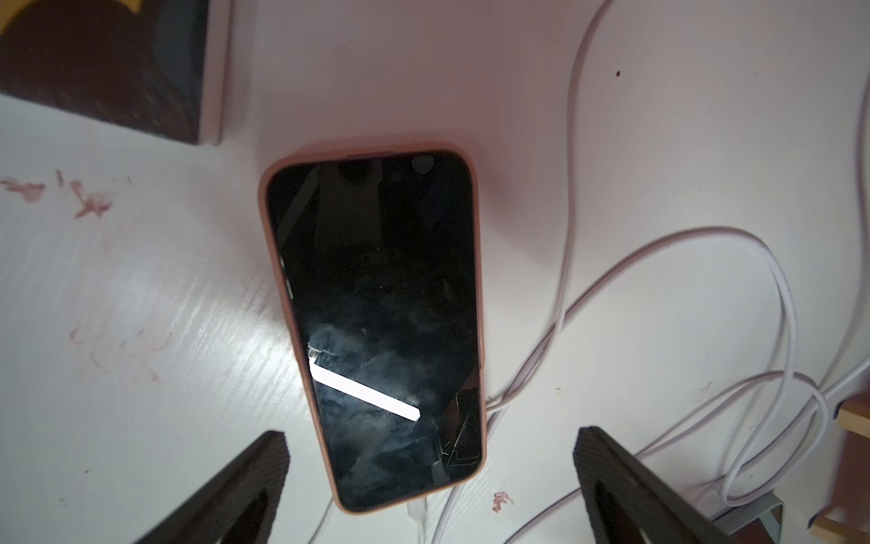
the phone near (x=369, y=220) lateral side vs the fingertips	left
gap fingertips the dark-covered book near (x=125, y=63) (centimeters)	12.9
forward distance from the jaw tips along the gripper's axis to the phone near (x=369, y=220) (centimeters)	4.4
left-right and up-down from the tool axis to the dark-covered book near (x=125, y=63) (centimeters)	left by 7.9, up by 9.7
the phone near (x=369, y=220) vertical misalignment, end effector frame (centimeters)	up by 5.3
